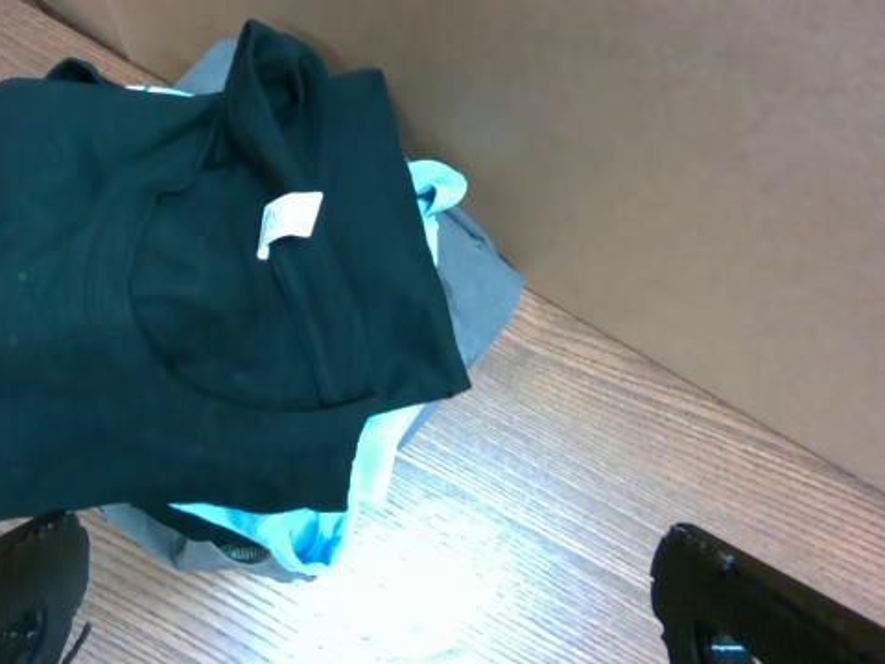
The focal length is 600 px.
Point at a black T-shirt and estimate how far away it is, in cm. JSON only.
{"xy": [188, 332], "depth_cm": 26.5}
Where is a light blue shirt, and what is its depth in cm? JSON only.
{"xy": [377, 471], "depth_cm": 30.3}
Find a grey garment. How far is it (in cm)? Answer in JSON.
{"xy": [480, 296], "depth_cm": 41.5}
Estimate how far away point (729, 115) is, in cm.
25.8
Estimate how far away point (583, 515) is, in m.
0.433
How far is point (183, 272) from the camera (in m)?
0.276
